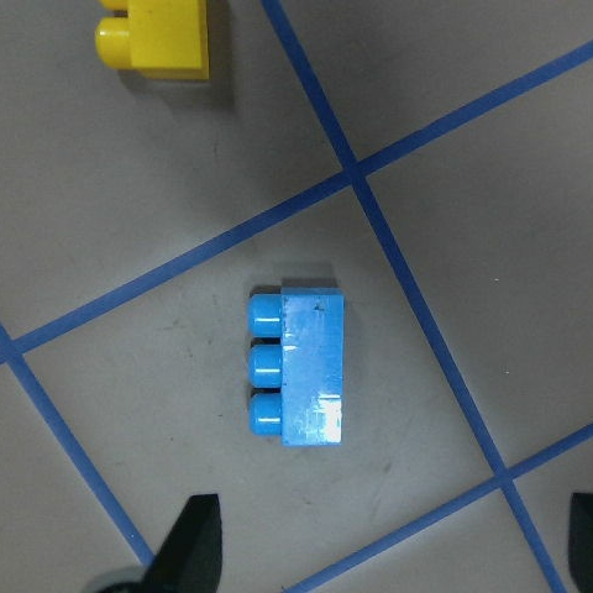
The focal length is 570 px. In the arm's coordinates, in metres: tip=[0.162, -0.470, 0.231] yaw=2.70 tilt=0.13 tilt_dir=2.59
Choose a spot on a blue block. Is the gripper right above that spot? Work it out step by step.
Blue block: pixel (303, 365)
Spot straight below the gripper: (338, 355)
Error right in the picture: about -0.021 m
Error up in the picture: about -0.004 m
Picture right, in the arm's axes = (cos(yaw), sin(yaw)) = (cos(2.70), sin(2.70)) = (-0.904, 0.427)
Picture up, in the arm's axes = (-sin(yaw), cos(yaw)) = (-0.427, -0.904)
Move = error right * picture right + error up * picture up = -0.021 * (-0.904, 0.427) + (-0.004) * (-0.427, -0.904) = (0.021, -0.005) m
Target = tip + move = (0.162, -0.470) + (0.021, -0.005) = (0.183, -0.475) m
Distance to move = sqrt(0.021^2 + (-0.005)^2) = 0.022 m
Lined up (within 0.02 m)? 0.022 >= 0.02, so no
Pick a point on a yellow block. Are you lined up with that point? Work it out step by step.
Yellow block: pixel (159, 42)
Spot straight below the gripper: (338, 355)
Error right in the picture: about -0.092 m
Error up in the picture: about 0.178 m
Picture right, in the arm's axes = (cos(yaw), sin(yaw)) = (cos(2.70), sin(2.70)) = (-0.904, 0.427)
Picture up, in the arm's axes = (-sin(yaw), cos(yaw)) = (-0.427, -0.904)
Move = error right * picture right + error up * picture up = -0.092 * (-0.904, 0.427) + 0.178 * (-0.427, -0.904) = (0.007, -0.200) m
Target = tip + move = (0.162, -0.470) + (0.007, -0.200) = (0.169, -0.670) m
Distance to move = sqrt(0.007^2 + (-0.200)^2) = 0.200 m
Lined up (within 0.02 m)? 0.200 >= 0.02, so no
